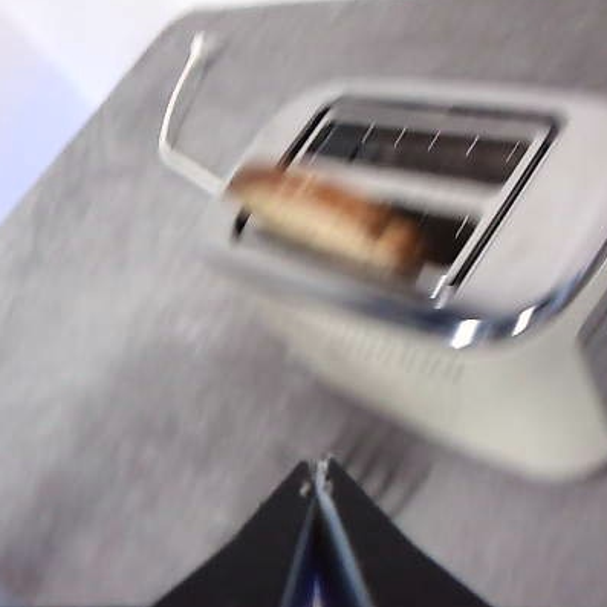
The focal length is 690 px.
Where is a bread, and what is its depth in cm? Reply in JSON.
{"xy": [300, 207], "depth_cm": 36.0}
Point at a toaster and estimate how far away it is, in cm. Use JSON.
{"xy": [525, 349], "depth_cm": 29.7}
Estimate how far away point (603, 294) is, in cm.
30.5
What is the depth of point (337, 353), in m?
0.422
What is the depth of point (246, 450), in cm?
55.3
